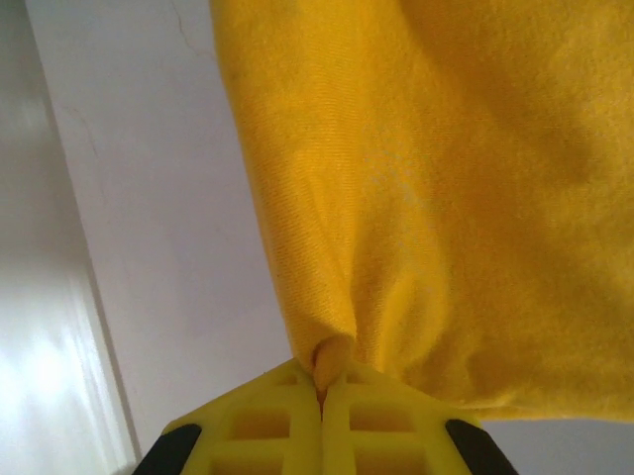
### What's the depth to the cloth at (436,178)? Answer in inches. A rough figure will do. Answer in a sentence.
The cloth at (436,178) is at a depth of 7 inches.

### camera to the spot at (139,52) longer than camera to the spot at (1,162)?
no

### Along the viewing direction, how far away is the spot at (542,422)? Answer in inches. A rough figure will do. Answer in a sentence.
The picture puts the spot at (542,422) at a depth of 7 inches.

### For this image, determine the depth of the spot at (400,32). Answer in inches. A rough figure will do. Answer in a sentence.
Relative to the camera, the spot at (400,32) sits at a depth of 6 inches.

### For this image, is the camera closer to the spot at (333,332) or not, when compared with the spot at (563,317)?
yes

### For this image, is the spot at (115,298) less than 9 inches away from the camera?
no

